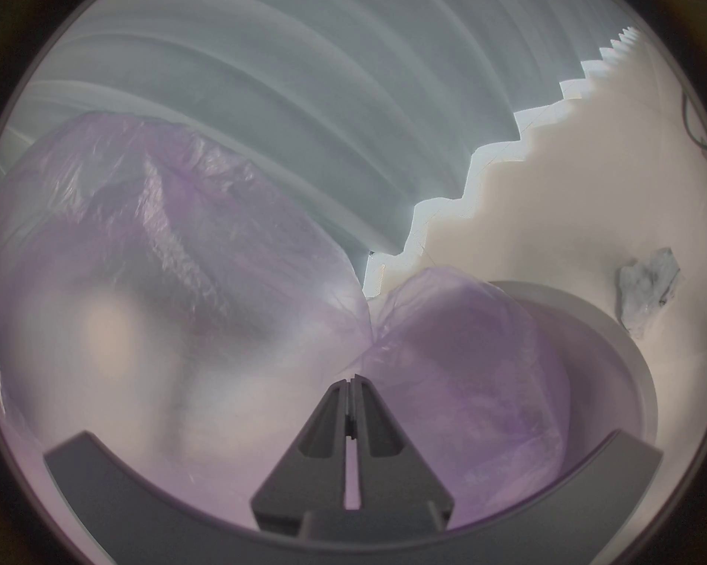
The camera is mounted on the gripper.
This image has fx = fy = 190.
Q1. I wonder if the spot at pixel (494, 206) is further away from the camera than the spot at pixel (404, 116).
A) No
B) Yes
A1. B

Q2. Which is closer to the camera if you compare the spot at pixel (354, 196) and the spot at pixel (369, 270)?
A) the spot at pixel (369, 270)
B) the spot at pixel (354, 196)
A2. B

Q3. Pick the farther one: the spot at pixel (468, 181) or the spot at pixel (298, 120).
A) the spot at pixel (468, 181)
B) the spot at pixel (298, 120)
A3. A

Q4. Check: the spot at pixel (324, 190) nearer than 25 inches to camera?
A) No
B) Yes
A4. B

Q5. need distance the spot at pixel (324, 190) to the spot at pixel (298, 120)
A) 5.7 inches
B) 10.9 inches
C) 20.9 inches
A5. A

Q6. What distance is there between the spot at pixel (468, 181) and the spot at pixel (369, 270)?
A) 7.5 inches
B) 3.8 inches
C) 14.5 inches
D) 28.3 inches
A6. C

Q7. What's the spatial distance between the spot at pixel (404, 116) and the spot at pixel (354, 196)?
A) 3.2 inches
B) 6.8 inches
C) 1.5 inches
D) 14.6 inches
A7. B

